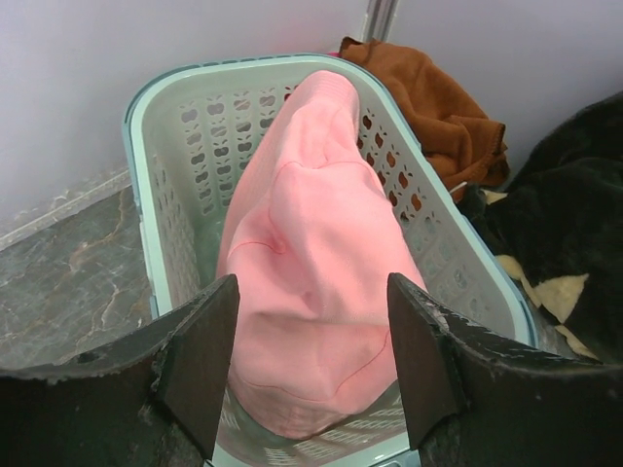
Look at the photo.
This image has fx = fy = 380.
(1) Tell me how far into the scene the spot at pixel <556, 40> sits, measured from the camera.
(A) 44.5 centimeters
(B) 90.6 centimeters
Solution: (A) 44.5 centimeters
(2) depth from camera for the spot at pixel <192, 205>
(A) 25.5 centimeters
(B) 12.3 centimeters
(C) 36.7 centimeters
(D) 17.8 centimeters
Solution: (C) 36.7 centimeters
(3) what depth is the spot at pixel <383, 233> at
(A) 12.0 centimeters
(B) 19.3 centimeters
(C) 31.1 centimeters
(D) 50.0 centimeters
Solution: (B) 19.3 centimeters
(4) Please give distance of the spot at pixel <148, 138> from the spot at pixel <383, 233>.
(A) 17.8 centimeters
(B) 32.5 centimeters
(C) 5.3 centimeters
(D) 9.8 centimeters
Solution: (A) 17.8 centimeters
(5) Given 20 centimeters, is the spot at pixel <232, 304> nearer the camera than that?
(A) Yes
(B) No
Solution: (A) Yes
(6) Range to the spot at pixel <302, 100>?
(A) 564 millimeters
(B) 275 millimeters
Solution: (B) 275 millimeters
